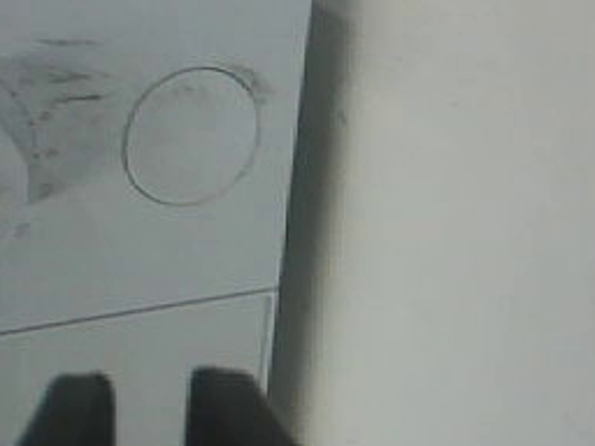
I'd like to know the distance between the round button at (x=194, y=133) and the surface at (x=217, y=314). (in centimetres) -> 5.4 centimetres
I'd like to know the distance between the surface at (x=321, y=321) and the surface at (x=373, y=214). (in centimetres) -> 4.4 centimetres
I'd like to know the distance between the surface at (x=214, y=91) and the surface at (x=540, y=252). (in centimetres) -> 8.2 centimetres
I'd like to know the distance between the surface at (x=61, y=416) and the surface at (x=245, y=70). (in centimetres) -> 18.0 centimetres
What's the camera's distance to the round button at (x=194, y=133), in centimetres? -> 27.5 centimetres
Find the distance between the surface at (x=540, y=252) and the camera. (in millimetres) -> 243 millimetres
